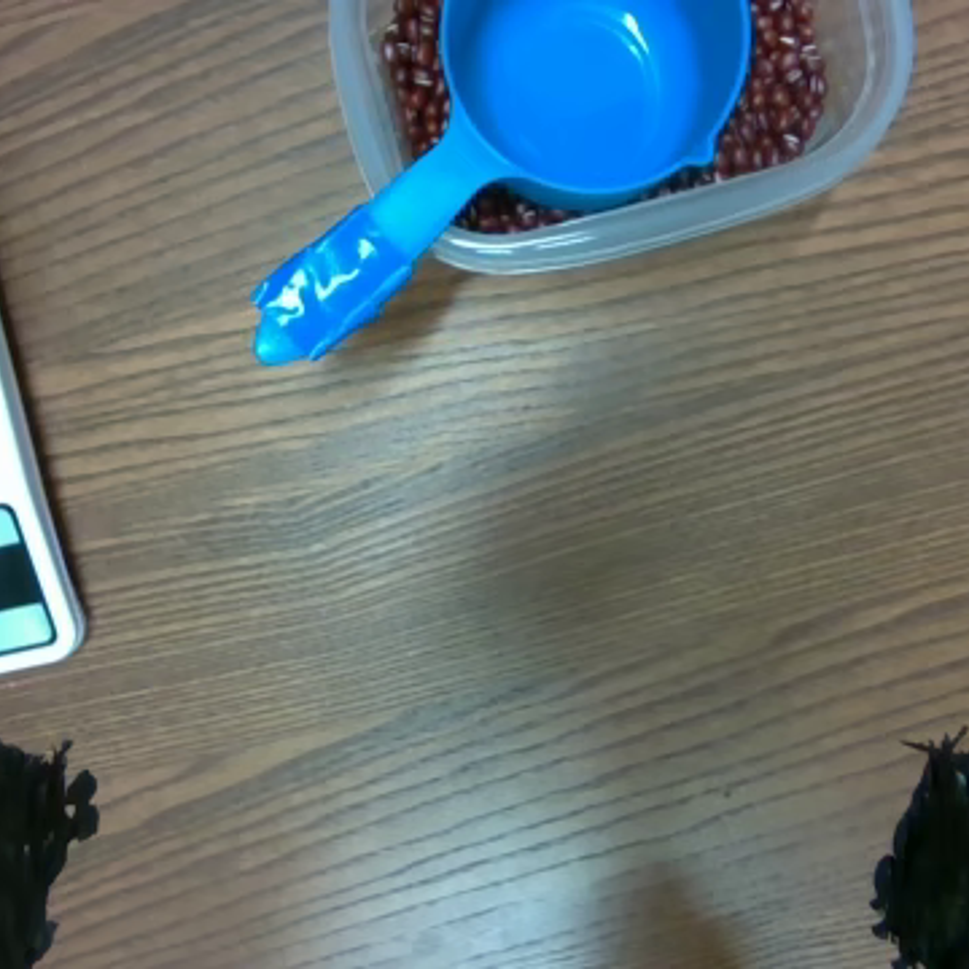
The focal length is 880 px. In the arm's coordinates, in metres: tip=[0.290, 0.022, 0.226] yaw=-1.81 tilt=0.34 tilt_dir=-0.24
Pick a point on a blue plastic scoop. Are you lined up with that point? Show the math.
Blue plastic scoop: pixel (566, 95)
Where the gripper would land: (493, 520)
Gap right in the picture ≈ 0.021 m
Gap up in the picture ≈ 0.137 m
Picture right, in the arm's axes = (cos(yaw), sin(yaw)) = (cos(-1.81), sin(-1.81)) = (-0.237, -0.972)
Picture up, in the arm's axes = (-sin(yaw), cos(yaw)) = (0.972, -0.237)
Move = gap right × picture right + gap up × picture up = 0.021 × (-0.237, -0.972) + 0.137 × (0.972, -0.237) = (0.128, -0.053) m
New position = tip + move = (0.290, 0.022) + (0.128, -0.053) = (0.418, -0.031) m
Distance to move = √(0.128² + (-0.053)²) = 0.139 m
Lined up (within 0.02 m)? 0.139 ≥ 0.02, so no
